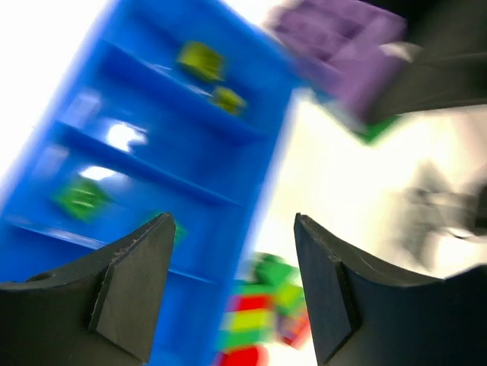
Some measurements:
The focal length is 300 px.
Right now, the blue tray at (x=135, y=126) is 21.4 cm from the gripper tips.
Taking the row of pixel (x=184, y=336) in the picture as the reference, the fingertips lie above it.
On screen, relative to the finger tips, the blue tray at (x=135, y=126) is higher.
